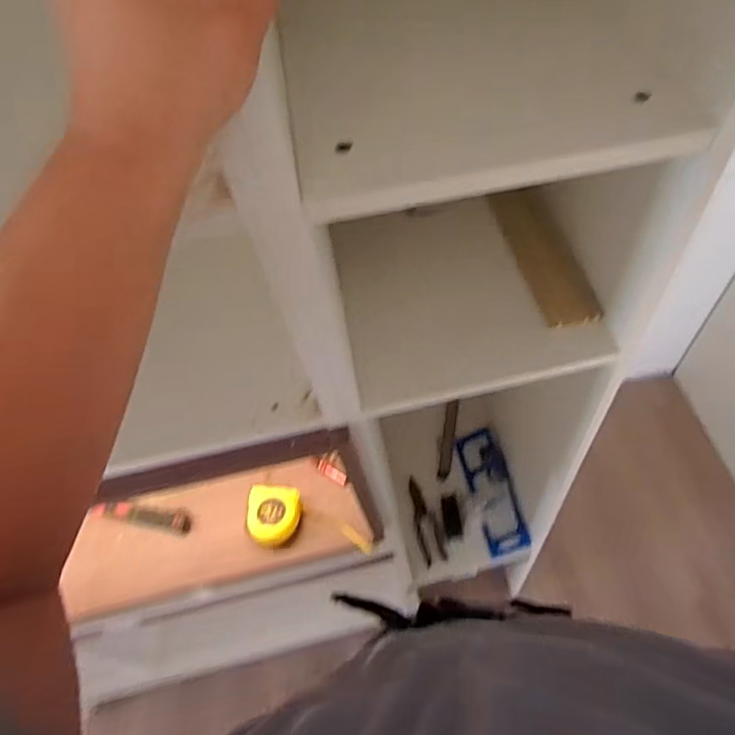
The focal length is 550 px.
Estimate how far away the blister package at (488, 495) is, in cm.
130.3
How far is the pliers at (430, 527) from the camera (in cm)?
128.5
